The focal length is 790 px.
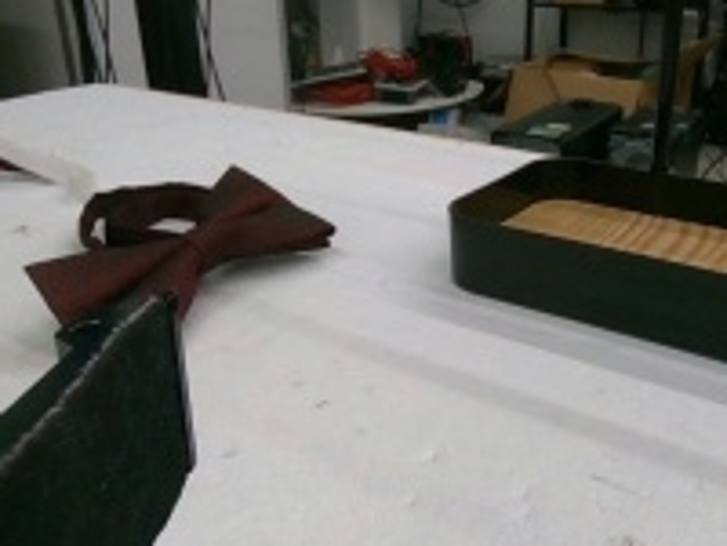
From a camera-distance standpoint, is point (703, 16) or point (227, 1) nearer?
point (227, 1)

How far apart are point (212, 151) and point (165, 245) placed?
22.7cm

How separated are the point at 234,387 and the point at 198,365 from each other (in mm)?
21

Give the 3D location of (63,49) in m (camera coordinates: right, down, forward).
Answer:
(-0.791, -0.593, 2.199)

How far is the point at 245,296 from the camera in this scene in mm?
315

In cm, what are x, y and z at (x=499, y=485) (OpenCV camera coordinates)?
(3.6, 5.5, 20.1)

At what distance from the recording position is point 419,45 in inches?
131.71

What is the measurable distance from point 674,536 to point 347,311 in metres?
0.150

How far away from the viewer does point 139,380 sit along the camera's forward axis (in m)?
0.087

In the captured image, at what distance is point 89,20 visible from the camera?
1.401 meters

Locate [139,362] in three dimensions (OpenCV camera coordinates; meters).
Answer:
(-0.024, 0.010, 0.088)

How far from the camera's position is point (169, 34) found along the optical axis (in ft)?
4.843

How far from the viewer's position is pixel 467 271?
30.4cm

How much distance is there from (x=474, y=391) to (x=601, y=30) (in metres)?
3.354

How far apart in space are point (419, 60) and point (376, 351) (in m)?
3.046

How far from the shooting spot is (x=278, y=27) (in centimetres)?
262.0

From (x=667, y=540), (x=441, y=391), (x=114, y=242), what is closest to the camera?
(x=667, y=540)

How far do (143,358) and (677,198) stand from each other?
0.982 ft

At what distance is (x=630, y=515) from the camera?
18.8 centimetres

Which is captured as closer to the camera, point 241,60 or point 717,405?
point 717,405

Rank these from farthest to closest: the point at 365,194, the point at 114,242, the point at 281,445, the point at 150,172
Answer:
1. the point at 150,172
2. the point at 365,194
3. the point at 114,242
4. the point at 281,445

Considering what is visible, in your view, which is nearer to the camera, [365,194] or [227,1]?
[365,194]

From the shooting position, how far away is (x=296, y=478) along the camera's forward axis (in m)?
0.210
